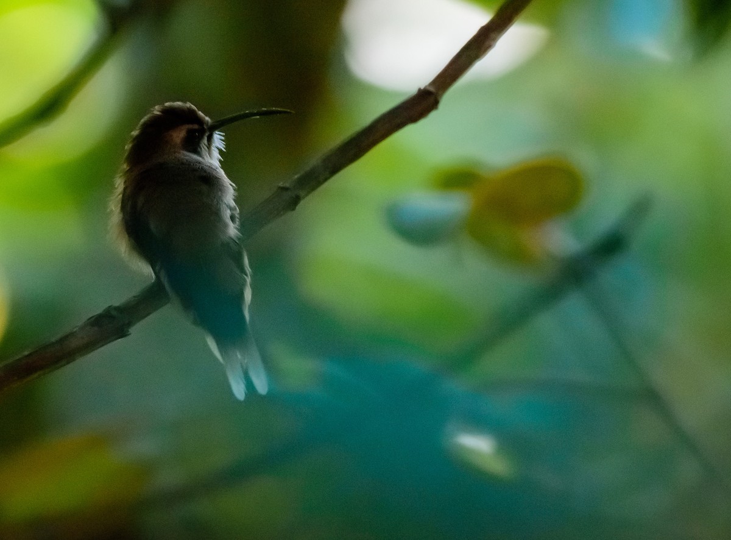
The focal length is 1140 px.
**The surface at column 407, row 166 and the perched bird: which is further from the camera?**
the surface at column 407, row 166

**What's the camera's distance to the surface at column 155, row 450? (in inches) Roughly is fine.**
13 inches

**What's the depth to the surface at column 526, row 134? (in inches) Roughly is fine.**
15 inches

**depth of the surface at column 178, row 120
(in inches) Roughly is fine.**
14 inches

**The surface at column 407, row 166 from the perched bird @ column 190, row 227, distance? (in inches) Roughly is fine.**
4 inches

